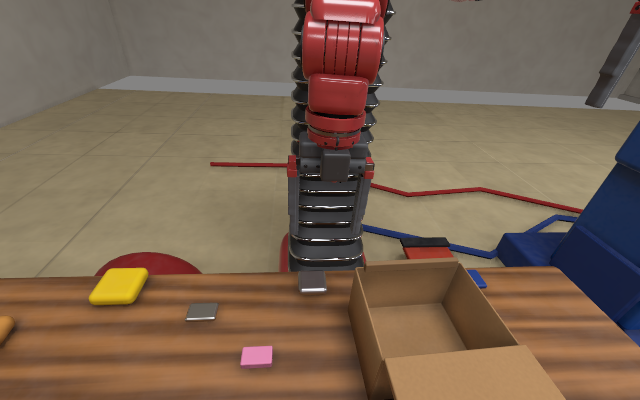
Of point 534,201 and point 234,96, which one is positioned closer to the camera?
point 534,201

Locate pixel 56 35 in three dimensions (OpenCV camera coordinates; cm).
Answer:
(-352.9, -220.3, 377.3)

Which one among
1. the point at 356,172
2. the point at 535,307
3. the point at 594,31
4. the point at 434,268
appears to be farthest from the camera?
the point at 594,31

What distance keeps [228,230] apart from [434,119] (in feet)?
11.943

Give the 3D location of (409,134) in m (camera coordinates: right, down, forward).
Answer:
(1.160, -0.849, 3.651)

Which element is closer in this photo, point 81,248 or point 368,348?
point 368,348

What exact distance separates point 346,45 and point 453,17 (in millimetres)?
6637

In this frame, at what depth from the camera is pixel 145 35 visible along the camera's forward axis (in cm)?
515.4

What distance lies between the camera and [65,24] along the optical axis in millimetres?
3923

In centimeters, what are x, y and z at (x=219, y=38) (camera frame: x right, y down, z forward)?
(-188.2, -302.4, 527.5)

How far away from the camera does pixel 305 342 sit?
49.8 centimetres

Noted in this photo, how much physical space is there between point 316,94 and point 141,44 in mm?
6560

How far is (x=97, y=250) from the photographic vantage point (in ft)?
5.455

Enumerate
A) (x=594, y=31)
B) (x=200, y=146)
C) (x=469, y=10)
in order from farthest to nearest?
(x=594, y=31), (x=469, y=10), (x=200, y=146)

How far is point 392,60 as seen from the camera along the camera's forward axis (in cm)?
573.4

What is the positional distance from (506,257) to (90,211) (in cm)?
276.3

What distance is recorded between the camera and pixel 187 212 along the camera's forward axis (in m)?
2.015

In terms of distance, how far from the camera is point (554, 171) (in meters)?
2.969

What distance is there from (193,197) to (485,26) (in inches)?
250.75

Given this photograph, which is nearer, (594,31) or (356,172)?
(356,172)

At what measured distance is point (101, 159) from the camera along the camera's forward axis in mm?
2595

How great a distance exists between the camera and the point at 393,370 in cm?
34.3

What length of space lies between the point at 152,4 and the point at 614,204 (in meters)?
6.560
